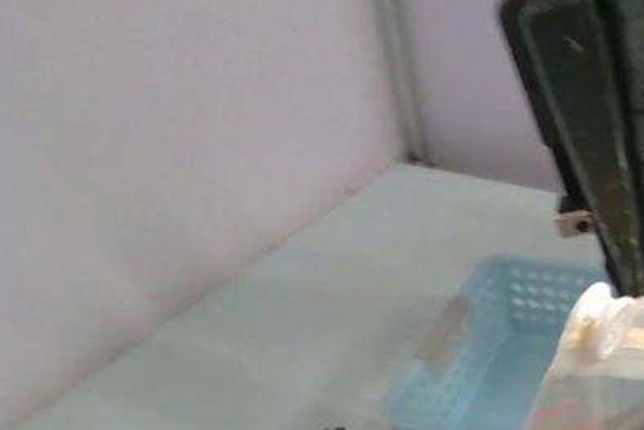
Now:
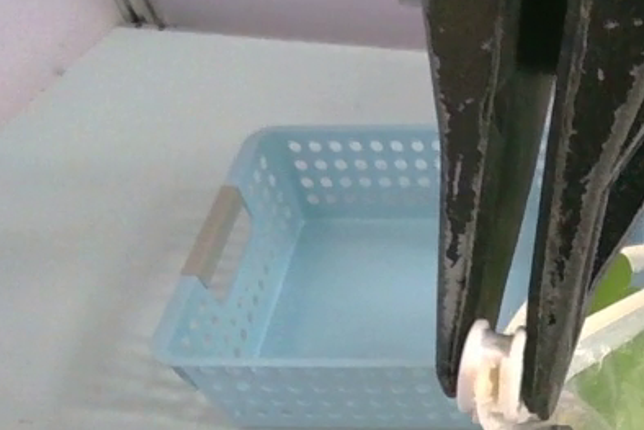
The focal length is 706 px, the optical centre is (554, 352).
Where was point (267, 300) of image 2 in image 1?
[467, 390]
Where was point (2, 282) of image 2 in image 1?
[279, 341]
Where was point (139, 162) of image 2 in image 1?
[393, 267]
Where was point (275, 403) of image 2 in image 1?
out of view
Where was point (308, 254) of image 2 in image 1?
[506, 359]
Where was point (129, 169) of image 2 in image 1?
[385, 271]
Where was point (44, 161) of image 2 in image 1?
[327, 256]
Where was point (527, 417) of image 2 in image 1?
moved
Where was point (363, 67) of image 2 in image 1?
hidden
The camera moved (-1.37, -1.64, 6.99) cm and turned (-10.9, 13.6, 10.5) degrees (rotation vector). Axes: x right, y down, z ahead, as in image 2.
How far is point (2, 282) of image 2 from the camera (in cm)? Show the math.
Match in image 1: (279, 341)
Lens distortion: too large to triangulate
Depth: about 53.1 cm
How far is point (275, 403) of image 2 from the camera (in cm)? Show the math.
Match in image 1: out of view, so can't triangulate
Depth: about 41.2 cm
